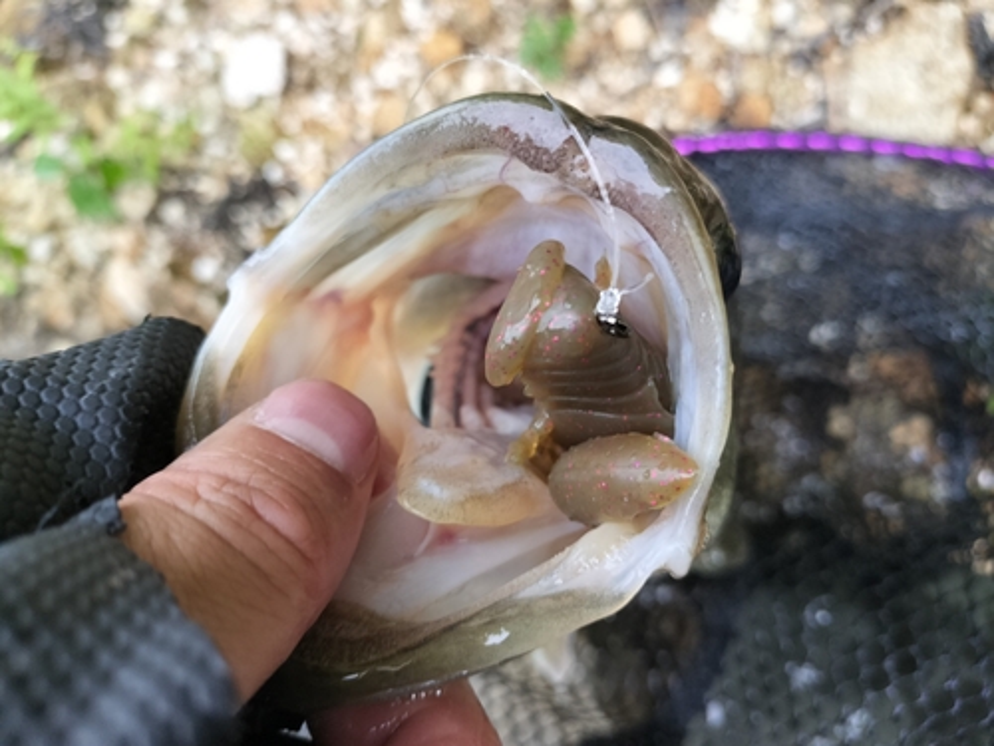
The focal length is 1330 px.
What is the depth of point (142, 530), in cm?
15.5
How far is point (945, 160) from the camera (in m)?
0.30
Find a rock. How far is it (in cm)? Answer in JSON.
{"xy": [253, 70], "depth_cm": 35.3}
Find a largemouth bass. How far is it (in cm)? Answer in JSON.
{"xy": [525, 434], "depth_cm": 18.1}
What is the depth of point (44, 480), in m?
0.18
